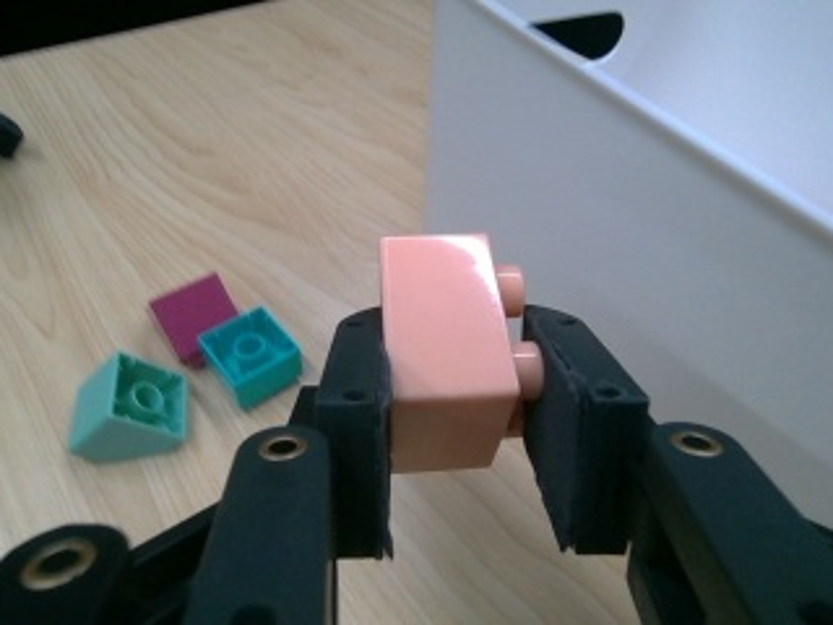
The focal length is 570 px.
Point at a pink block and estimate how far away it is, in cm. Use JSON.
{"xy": [191, 308], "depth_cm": 24.4}
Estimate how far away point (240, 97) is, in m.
0.423
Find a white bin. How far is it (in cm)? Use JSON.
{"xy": [709, 178], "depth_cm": 12.2}
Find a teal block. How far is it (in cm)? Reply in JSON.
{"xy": [128, 423], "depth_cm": 20.6}
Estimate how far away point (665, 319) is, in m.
0.150
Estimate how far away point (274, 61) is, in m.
0.467
